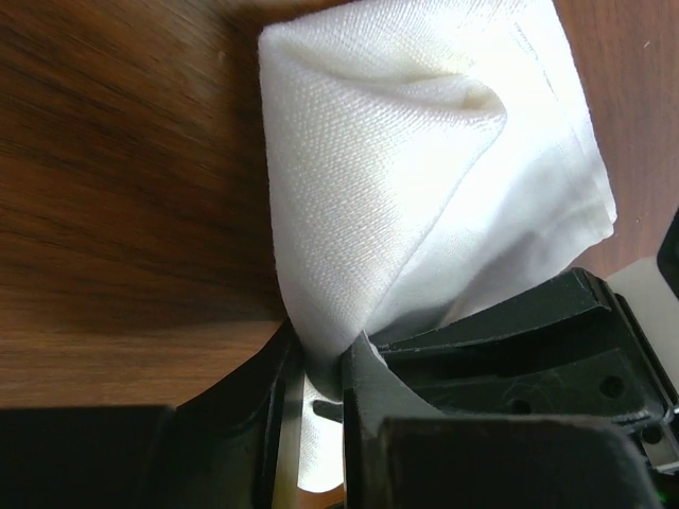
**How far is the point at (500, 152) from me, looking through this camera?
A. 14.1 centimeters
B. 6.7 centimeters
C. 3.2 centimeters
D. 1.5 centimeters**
A

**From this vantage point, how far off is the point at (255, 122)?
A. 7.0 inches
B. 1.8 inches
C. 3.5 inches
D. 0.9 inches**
C

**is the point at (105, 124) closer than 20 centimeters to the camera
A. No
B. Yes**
B

